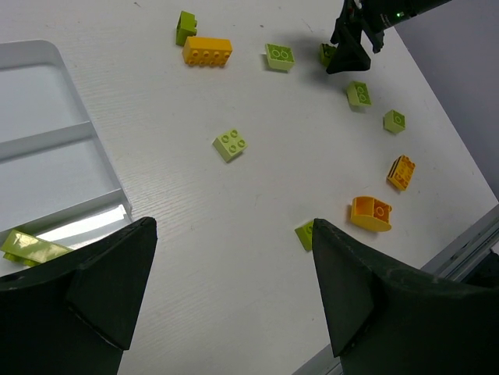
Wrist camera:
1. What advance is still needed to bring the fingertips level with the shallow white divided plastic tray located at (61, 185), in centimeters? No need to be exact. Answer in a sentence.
The axial distance from the jaws to the shallow white divided plastic tray located at (61, 185) is 12 centimeters.
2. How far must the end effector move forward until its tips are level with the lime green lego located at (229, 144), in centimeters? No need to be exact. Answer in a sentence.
The approach-axis offset between the TCP and the lime green lego located at (229, 144) is 22 centimeters.
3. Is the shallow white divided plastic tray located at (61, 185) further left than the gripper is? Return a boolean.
true
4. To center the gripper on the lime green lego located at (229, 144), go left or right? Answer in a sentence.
With respect to the fingers, the lime green lego located at (229, 144) is located on the left.
